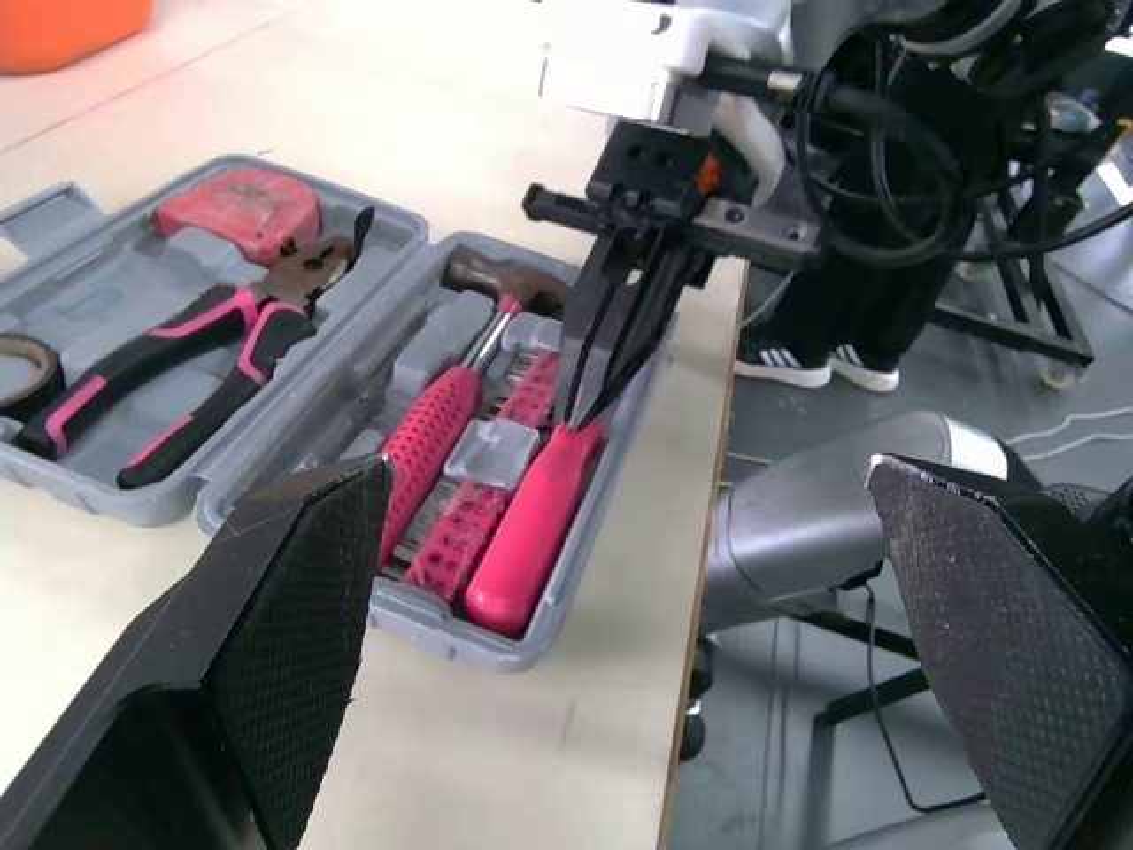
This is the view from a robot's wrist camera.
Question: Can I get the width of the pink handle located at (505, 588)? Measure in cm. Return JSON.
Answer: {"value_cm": 2.0}

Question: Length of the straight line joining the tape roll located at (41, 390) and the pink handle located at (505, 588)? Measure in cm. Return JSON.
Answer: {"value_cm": 17.9}

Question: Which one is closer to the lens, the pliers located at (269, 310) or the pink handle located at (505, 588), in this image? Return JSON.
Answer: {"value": "pink handle"}

